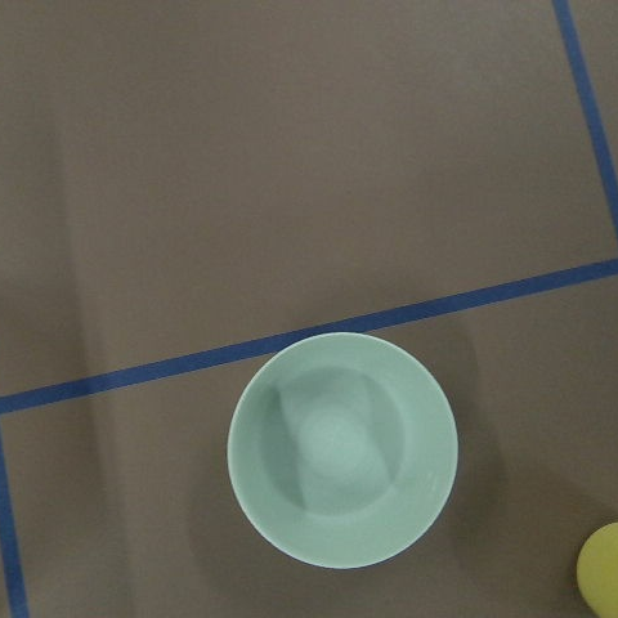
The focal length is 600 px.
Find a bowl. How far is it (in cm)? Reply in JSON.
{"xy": [341, 449], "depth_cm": 34.8}
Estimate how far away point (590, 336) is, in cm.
36.0
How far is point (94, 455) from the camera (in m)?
0.345
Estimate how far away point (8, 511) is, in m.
0.340
